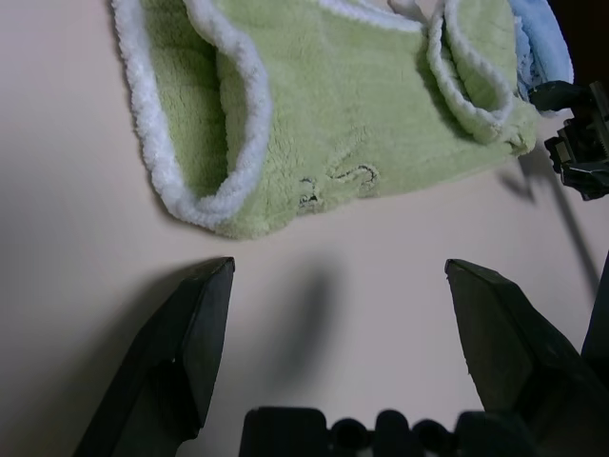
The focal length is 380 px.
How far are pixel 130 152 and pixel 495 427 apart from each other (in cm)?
12.9

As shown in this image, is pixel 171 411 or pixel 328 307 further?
pixel 328 307

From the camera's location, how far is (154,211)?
13.0cm

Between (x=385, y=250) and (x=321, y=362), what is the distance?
76 millimetres

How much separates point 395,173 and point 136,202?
0.456 feet

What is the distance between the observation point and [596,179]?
0.305 m

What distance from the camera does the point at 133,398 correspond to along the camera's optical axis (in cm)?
6.8

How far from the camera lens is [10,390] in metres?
0.095

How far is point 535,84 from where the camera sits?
0.448m

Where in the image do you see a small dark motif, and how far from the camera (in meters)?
[367, 170], 0.194 meters

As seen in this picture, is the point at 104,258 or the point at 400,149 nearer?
the point at 104,258

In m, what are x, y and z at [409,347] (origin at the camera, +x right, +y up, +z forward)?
(0.055, -0.062, 0.199)

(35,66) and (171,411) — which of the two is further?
(35,66)

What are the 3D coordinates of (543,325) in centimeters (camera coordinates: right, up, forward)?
(5.3, -2.1, 8.3)

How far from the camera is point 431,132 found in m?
0.236

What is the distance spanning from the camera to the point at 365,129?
193 millimetres

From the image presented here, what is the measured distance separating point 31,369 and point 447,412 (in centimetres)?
19.6

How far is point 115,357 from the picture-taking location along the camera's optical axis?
111 millimetres
